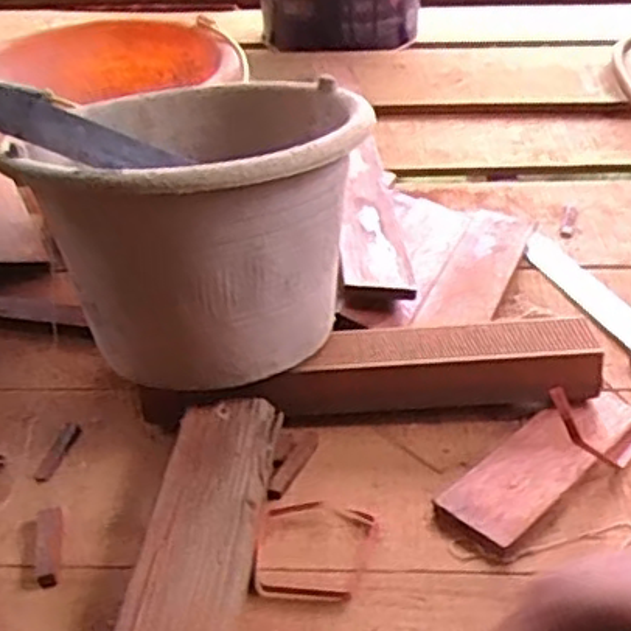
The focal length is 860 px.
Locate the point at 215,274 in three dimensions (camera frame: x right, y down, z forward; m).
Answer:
(-0.070, -0.029, 0.605)

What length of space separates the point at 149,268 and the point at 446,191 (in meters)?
0.56

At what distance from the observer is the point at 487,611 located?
56.1cm

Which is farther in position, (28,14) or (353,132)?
(28,14)

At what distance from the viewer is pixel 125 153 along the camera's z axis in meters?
0.70

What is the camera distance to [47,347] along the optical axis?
2.709 ft

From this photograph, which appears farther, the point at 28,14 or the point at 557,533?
the point at 28,14

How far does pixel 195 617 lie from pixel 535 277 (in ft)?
1.69

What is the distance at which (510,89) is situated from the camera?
1.30 metres

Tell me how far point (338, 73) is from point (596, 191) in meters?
0.48

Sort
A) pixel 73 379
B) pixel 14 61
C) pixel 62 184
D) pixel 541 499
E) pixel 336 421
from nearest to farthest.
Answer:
pixel 62 184 → pixel 541 499 → pixel 336 421 → pixel 73 379 → pixel 14 61

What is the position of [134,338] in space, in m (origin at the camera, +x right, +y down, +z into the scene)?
(-0.133, 0.017, 0.637)

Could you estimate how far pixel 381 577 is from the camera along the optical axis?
591 mm

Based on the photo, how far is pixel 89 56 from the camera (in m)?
1.01

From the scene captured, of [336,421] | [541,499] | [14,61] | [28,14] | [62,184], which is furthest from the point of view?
[28,14]

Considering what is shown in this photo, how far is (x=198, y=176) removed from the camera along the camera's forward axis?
55.0cm

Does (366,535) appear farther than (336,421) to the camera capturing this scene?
No

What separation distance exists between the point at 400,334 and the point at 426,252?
0.17 m

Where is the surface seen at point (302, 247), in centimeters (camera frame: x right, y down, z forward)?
(-1.0, -5.0, 63.7)

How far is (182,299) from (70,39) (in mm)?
517

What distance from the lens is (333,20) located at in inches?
59.56

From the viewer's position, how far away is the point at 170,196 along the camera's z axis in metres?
0.55

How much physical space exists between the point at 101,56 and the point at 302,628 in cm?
71.6
